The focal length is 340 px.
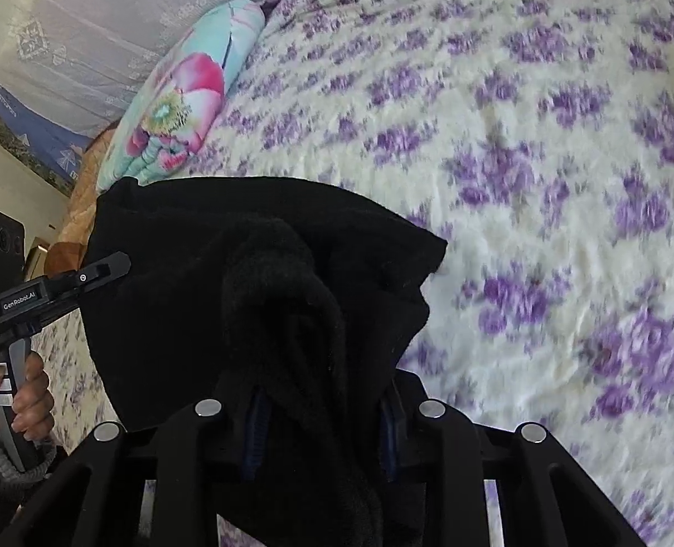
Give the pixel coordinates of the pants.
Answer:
(264, 278)

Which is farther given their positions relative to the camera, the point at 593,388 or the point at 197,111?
the point at 197,111

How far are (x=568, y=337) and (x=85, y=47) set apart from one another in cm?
118.2

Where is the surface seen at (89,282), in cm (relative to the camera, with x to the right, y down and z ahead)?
(-18.3, 0.9, 20.6)

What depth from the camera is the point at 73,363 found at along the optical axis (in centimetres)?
52.5

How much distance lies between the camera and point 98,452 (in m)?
0.055

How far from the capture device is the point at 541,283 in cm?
17.4

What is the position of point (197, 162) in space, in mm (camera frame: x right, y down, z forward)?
(-220, -175, 492)

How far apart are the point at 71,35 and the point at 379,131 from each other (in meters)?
0.993

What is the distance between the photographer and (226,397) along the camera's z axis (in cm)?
8.5

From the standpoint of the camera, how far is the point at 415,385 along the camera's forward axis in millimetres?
93

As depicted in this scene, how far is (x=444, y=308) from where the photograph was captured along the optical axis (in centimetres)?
20.0

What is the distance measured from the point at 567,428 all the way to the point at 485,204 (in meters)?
0.151

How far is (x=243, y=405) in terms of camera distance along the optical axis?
0.269 ft

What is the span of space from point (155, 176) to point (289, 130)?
0.333 meters

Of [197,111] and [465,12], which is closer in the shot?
[465,12]

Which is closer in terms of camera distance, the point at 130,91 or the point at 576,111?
the point at 576,111

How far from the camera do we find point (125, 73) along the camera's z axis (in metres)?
0.757
